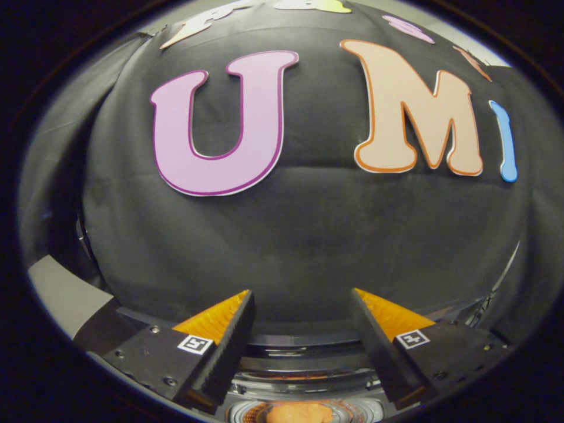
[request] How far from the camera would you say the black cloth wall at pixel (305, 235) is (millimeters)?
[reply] approx. 313 mm
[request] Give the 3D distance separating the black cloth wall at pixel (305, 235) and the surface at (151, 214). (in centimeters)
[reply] approx. 32.0 cm
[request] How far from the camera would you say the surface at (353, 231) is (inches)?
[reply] approx. 11.9 in
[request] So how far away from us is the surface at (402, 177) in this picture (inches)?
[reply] approx. 10.4 in
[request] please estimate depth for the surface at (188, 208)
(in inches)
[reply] approx. 12.9 in
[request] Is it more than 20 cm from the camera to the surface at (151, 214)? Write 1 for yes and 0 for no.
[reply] 1
